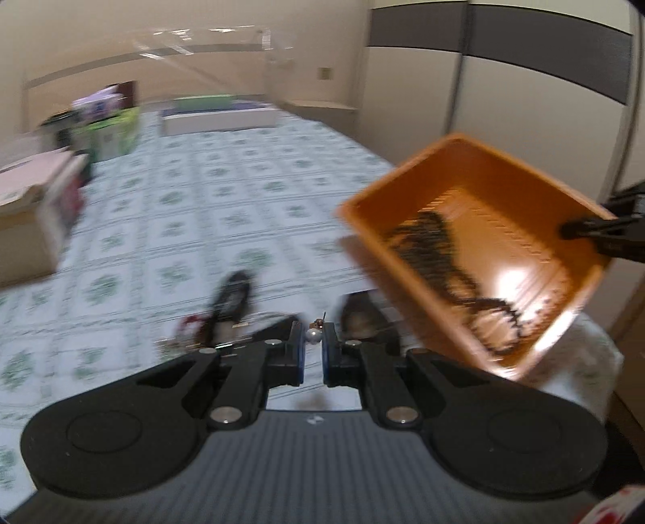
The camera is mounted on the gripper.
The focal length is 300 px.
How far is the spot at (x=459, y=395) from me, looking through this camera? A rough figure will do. 6 centimeters, roughly.
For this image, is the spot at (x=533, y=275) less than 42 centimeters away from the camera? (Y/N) Y.
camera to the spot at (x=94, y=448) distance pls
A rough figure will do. Looks like 4 centimeters.
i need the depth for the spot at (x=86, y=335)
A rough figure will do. It's roughly 20 centimeters from the lens.
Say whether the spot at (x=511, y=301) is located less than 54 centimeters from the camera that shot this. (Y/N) Y.
